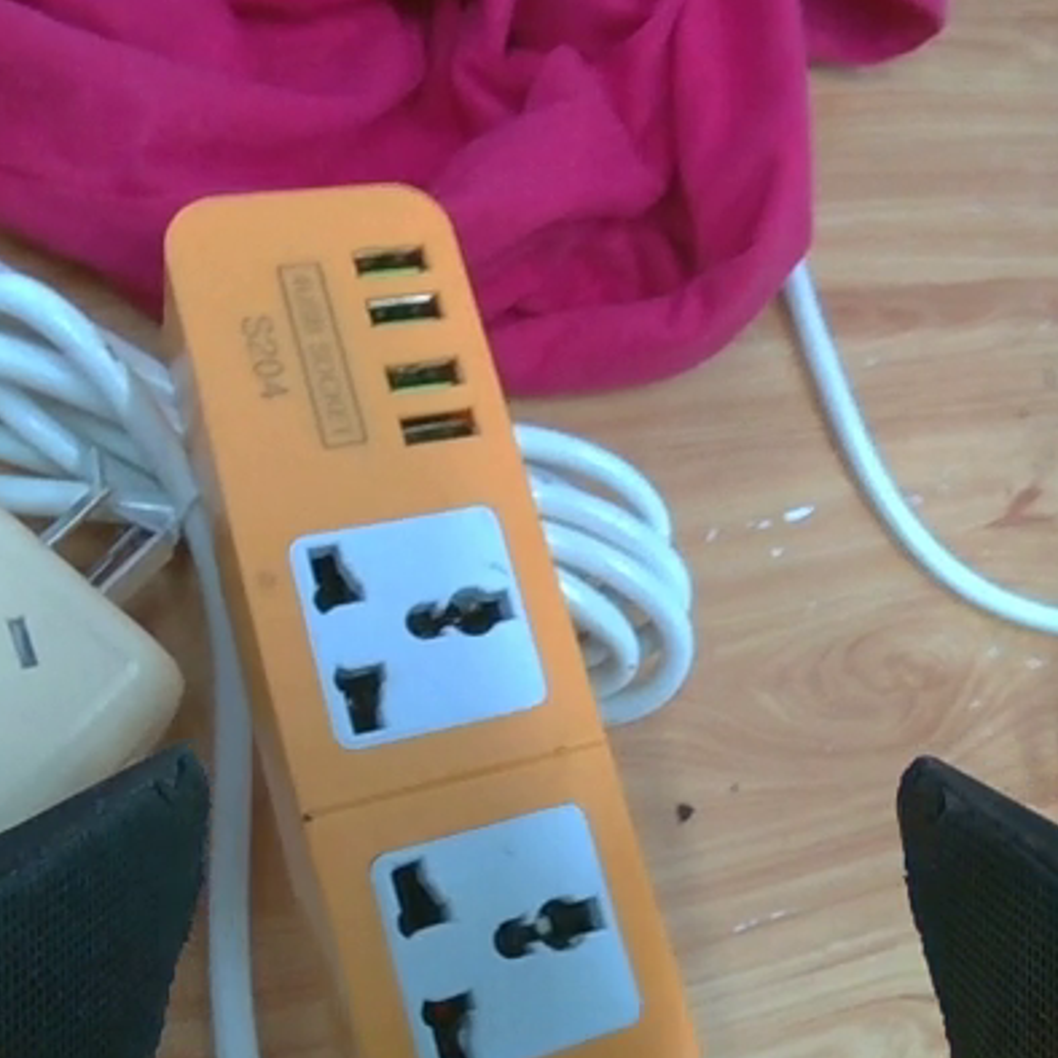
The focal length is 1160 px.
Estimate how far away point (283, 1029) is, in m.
0.22
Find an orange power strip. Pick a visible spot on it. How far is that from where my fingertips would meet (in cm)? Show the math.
Where the fingertips would meet: pixel (546, 771), depth ≈ 14.9 cm
Orange power strip: pixel (428, 669), depth ≈ 17.4 cm
Forward = object depth - fingertip depth = 17.4 - 14.9 = 2.5 cm
Right of the fingertips ≈ -1.8 cm
Down from the fingertips ≈ -1.2 cm
Distance = sqrt(forward^2 + right^2 + down^2) = sqrt(2.5^2 + (-1.8)^2 + (-1.2)^2) = 3.3 cm
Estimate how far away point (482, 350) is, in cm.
19.1
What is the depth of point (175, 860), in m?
0.14
